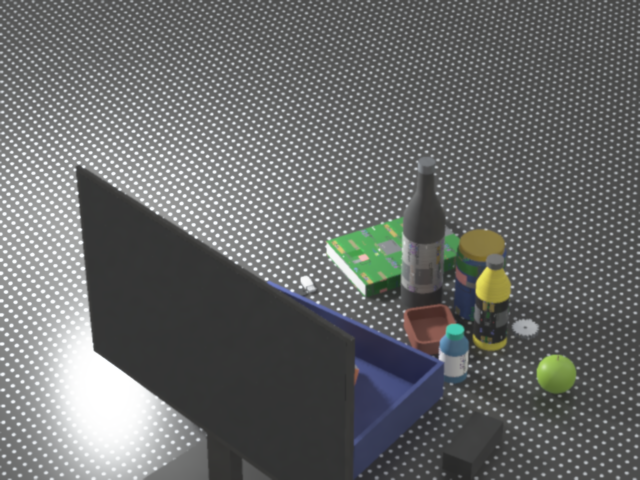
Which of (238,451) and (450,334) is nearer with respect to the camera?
(238,451)

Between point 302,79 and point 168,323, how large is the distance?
1.290 meters

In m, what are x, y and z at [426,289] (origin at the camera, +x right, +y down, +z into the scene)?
(0.193, 0.090, 3.297)

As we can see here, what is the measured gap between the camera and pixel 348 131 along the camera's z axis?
381.5 centimetres

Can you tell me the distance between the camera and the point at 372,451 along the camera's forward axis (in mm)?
2984

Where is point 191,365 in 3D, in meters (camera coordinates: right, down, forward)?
(-0.198, 0.193, 2.808)

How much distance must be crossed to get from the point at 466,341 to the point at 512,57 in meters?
1.111

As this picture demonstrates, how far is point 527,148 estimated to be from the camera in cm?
376.2

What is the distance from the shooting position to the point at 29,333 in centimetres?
327.3

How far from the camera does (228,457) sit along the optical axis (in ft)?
9.404

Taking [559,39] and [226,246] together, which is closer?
[226,246]

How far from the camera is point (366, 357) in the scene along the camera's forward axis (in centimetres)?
319.7

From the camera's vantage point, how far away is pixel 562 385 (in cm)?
310.4

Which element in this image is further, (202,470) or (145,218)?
(202,470)

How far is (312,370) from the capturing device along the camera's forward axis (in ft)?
8.418

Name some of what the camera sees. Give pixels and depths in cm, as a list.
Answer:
- tray (427,327): 328.0 cm

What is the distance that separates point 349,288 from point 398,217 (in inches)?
9.77

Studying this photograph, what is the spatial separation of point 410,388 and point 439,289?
12.97 inches
